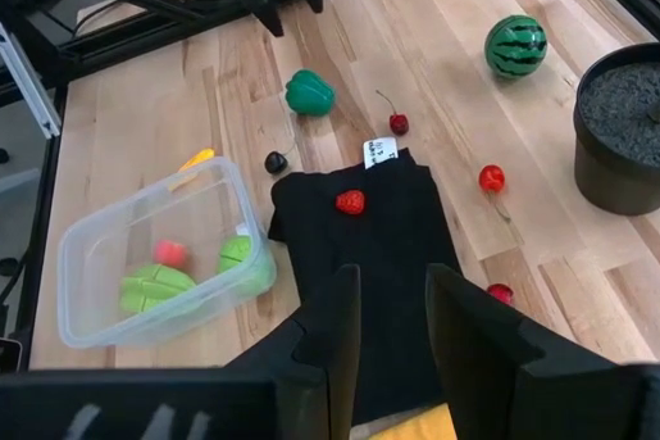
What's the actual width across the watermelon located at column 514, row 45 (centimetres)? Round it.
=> 6
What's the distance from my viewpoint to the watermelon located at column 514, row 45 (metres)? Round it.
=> 0.41
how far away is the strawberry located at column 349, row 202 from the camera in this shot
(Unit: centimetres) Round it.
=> 40
